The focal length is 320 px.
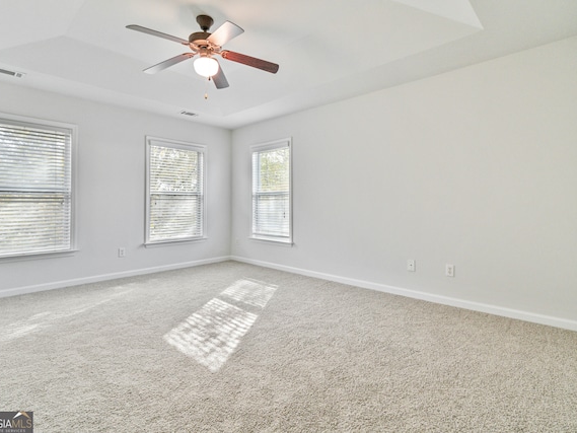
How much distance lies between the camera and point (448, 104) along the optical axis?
3.34m

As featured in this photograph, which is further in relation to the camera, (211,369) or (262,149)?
(262,149)

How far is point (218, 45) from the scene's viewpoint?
8.77 feet

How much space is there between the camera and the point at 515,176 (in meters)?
2.93

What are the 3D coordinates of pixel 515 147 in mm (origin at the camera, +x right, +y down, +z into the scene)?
(2102, -638, 2921)

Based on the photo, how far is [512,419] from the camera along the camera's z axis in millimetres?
1562

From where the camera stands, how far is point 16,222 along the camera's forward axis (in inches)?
150

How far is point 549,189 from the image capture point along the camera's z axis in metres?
2.77

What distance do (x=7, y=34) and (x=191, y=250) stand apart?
3498 millimetres

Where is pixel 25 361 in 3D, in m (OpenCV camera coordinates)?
(-1.77, 0.98, 2.17)

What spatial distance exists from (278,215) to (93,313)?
9.46ft

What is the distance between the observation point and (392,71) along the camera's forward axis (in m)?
3.36

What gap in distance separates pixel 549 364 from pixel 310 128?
3.72m

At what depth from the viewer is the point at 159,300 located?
3556 millimetres

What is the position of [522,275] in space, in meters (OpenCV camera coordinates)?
(2.16, 0.54, 2.91)

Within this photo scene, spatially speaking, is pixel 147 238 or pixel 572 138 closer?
pixel 572 138

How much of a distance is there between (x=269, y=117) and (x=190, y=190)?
5.97ft

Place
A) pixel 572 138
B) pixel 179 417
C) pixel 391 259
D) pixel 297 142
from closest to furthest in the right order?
pixel 179 417
pixel 572 138
pixel 391 259
pixel 297 142

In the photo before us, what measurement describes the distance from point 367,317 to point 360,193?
1.70 m

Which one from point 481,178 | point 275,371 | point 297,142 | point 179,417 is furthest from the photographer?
point 297,142

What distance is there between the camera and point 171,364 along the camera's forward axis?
213 cm

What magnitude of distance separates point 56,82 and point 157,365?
3.48 metres

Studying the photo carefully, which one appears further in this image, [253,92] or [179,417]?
[253,92]
